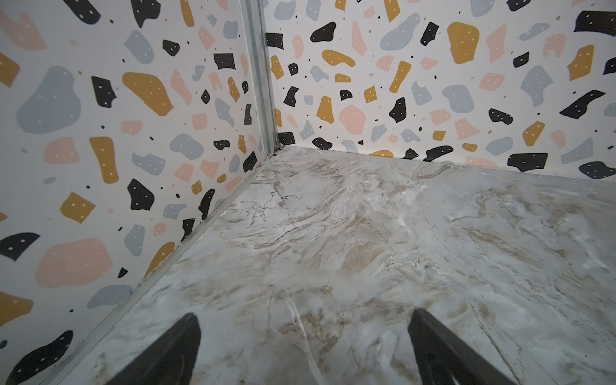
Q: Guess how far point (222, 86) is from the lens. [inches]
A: about 15.5 inches
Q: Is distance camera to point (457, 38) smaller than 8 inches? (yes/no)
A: no
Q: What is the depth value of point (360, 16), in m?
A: about 0.378 metres
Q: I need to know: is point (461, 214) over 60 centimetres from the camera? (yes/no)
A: no
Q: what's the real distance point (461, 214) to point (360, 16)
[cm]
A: about 35.1 centimetres
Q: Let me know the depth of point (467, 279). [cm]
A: about 23.1 centimetres
